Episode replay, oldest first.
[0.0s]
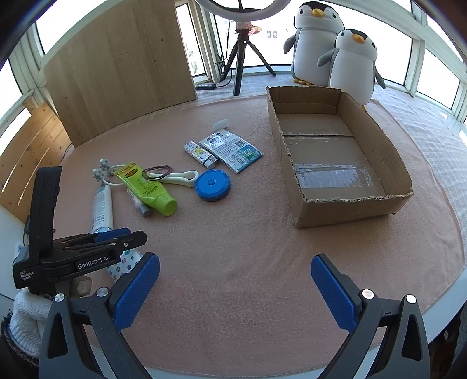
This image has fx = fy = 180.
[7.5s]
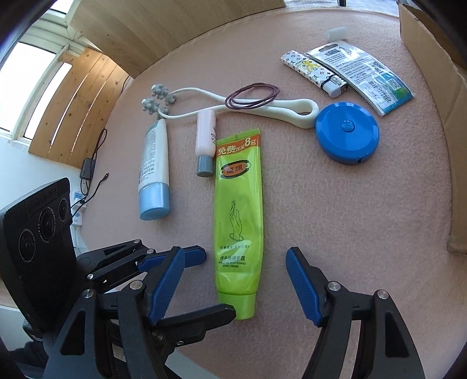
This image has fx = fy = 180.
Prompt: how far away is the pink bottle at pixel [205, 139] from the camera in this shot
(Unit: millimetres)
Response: around 159 mm

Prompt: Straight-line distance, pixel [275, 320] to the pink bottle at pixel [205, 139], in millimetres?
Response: around 164 mm

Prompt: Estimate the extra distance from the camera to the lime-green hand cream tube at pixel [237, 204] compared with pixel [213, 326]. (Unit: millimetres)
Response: around 46 mm

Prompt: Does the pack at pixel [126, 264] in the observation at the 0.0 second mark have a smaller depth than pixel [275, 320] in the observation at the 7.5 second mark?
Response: no

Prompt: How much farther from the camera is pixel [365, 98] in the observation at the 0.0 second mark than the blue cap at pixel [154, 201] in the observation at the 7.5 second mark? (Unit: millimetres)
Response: 118 mm

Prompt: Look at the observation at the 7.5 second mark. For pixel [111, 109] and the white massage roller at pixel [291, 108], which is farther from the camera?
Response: pixel [111, 109]

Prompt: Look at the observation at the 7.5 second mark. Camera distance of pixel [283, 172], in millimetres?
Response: around 133 mm

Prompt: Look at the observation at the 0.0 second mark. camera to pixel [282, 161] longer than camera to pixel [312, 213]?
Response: yes

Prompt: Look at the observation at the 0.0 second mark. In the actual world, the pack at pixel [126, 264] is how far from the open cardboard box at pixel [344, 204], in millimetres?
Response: around 259 mm

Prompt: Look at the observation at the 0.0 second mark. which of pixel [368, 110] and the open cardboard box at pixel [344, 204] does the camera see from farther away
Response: pixel [368, 110]

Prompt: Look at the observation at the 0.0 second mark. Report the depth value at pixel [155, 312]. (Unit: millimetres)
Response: around 174 mm

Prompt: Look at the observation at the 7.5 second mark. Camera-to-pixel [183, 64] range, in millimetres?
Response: around 272 mm

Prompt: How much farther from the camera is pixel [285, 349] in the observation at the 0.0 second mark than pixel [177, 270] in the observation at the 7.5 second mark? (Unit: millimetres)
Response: 36 mm

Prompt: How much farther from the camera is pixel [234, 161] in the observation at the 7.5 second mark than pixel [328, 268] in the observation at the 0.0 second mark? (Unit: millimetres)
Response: 63 mm

